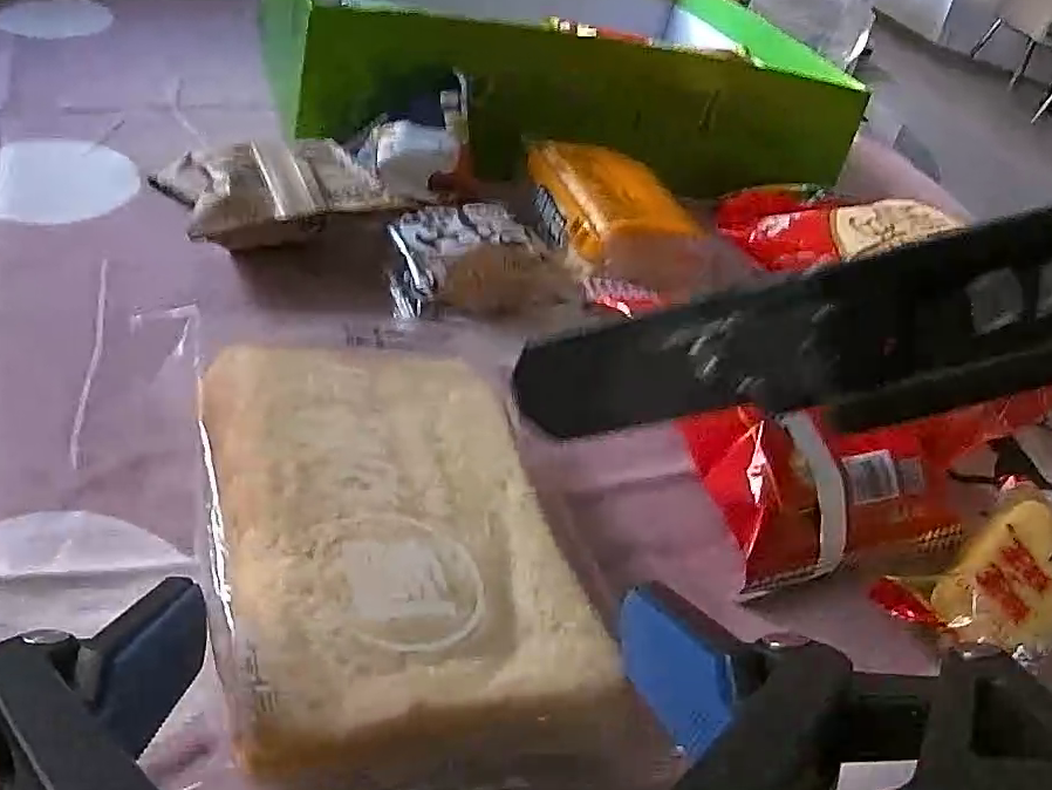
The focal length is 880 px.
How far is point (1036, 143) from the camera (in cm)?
295.1
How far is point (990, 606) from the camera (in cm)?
19.3
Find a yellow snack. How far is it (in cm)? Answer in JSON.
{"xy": [607, 205], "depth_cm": 28.2}
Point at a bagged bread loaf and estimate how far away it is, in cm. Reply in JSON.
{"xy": [411, 618], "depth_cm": 14.8}
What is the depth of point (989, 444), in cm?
27.4
